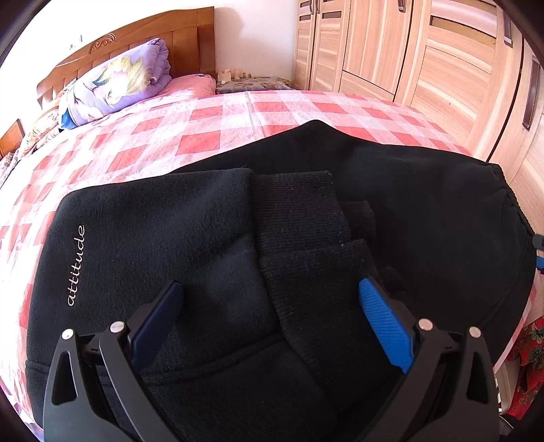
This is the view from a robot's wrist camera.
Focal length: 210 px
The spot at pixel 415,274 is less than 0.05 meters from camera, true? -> no
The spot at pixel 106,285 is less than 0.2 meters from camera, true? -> yes
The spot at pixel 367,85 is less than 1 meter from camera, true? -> yes
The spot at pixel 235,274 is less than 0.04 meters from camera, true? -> no
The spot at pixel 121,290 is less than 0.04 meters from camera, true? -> no
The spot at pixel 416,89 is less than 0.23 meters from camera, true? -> no
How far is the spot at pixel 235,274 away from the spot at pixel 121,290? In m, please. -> 0.069 meters
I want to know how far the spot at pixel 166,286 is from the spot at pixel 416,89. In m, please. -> 0.749 meters
